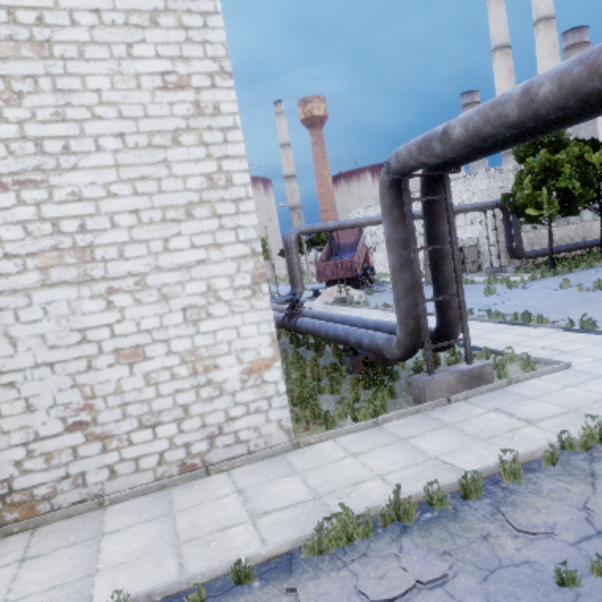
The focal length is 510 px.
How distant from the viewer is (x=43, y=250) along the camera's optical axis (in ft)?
27.9

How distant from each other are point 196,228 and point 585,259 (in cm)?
3412

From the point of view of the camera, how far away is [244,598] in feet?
17.9

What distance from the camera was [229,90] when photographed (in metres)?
9.30

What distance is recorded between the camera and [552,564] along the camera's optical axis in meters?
4.99

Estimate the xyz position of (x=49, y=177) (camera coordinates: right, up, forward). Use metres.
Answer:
(-4.01, 1.98, 8.50)

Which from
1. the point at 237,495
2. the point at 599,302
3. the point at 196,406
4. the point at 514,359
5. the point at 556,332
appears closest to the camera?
the point at 237,495

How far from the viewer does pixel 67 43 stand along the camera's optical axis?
8510mm

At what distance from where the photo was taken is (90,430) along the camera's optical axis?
880 cm

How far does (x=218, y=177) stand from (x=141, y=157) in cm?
132

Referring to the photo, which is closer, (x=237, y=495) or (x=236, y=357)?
(x=237, y=495)

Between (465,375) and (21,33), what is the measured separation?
394 inches

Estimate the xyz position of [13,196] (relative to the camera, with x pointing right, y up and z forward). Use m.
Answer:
(-4.50, 1.64, 8.36)

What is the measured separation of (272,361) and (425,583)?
208 inches

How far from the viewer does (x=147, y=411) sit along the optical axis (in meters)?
9.07

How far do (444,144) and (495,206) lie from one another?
2943 cm

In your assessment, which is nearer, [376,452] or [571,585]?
[571,585]

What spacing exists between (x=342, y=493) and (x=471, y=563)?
2422 millimetres

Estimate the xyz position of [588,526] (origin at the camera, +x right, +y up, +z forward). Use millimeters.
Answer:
(3266, -2560, 5471)

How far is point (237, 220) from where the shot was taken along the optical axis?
942 cm

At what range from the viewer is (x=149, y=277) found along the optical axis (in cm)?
900

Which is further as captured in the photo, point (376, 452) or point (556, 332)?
point (556, 332)

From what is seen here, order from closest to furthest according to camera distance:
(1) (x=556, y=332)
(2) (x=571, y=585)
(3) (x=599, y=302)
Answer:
(2) (x=571, y=585) → (1) (x=556, y=332) → (3) (x=599, y=302)
